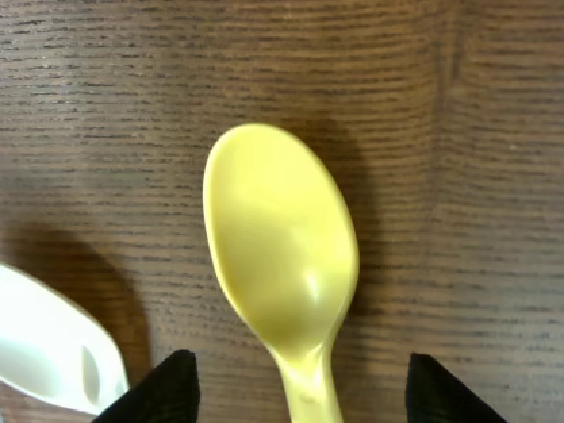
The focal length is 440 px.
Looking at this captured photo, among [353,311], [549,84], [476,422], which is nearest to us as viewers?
[476,422]

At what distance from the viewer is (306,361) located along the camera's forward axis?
0.338 feet

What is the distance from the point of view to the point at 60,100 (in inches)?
4.11

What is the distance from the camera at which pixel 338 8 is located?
8.9 centimetres

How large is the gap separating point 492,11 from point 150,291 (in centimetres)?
10.3

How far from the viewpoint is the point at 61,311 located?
0.388ft

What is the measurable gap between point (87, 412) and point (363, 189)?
0.107 metres

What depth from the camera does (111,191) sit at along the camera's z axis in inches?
4.31

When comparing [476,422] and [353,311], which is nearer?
[476,422]

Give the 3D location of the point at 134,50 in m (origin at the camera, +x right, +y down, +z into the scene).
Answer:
(-0.032, -0.036, 0.098)

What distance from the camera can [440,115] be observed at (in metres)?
0.092

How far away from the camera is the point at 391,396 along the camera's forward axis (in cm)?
11.5

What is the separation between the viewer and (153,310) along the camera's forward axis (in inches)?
4.66

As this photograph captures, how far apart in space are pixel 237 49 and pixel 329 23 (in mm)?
20

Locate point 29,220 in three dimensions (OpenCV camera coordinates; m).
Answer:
(-0.065, 0.002, 0.116)

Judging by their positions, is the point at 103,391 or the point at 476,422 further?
the point at 103,391

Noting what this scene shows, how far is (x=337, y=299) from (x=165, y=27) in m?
0.070

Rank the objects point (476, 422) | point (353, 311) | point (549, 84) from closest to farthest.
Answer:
point (476, 422) < point (549, 84) < point (353, 311)

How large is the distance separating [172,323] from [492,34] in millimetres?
103

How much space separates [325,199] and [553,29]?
56 millimetres

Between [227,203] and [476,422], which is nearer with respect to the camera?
[476,422]

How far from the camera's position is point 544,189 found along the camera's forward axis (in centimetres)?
9.3

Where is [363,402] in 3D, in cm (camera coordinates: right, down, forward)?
(2.2, 5.1, 11.7)
